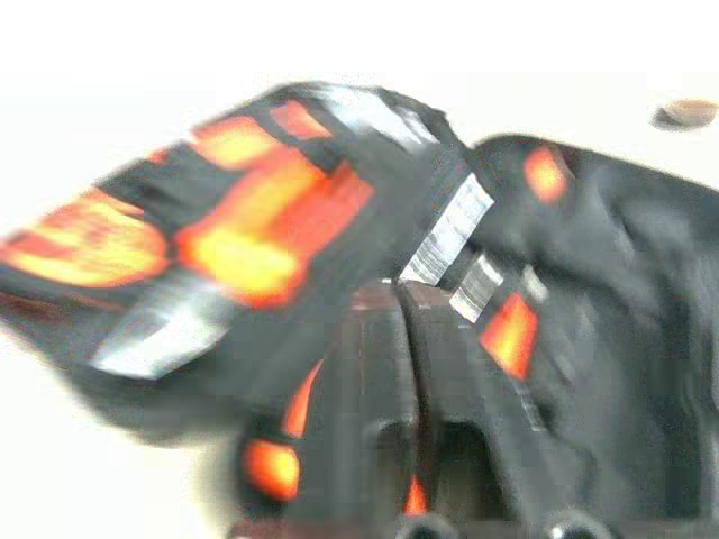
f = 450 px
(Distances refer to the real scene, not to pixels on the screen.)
The straight-line distance between point (599, 503) and point (143, 225) is 19.6 cm.
The range from the camera to point (434, 240) is 19.2 cm.
Point (189, 233) is at a depth of 18.5 cm.
